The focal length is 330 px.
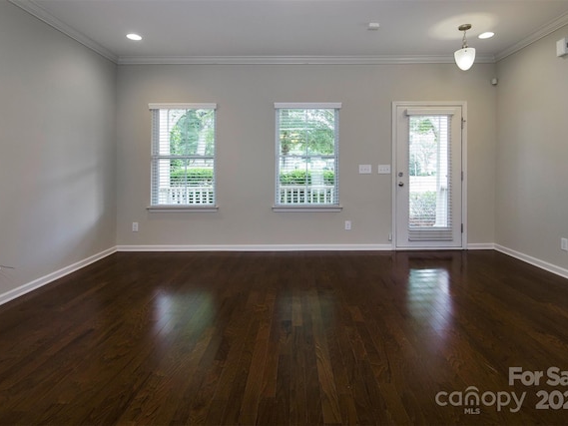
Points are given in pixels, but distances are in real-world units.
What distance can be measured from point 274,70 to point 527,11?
2875 millimetres

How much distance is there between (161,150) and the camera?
4615 mm

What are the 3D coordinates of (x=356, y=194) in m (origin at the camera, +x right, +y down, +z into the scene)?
(1.03, -0.27, 4.55)

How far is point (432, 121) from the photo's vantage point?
4484 millimetres

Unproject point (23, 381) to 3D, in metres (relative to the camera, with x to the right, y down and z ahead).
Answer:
(-1.27, 0.83, 1.63)

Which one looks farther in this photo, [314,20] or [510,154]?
[510,154]

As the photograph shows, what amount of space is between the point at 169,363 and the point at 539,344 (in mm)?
2158

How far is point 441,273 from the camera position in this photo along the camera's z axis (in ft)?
11.3

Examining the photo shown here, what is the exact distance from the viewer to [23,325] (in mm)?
2298

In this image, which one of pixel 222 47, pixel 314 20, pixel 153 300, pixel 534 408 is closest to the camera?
pixel 534 408

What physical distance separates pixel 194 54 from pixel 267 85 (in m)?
1.04

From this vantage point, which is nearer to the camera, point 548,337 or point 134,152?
point 548,337

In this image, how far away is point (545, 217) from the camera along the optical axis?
3580mm

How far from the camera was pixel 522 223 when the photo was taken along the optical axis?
3.96 m

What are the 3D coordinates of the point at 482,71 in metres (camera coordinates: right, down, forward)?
(2.76, -1.96, 4.44)

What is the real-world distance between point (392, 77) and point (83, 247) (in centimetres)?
452

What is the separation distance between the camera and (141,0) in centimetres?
306

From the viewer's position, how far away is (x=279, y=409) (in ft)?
4.60

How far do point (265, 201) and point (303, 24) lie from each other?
2.21 metres

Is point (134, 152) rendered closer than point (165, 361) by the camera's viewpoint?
No

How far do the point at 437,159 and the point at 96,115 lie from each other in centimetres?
453

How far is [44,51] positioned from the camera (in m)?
3.26

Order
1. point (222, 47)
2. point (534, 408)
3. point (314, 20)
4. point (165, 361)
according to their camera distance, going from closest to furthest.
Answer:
1. point (534, 408)
2. point (165, 361)
3. point (314, 20)
4. point (222, 47)
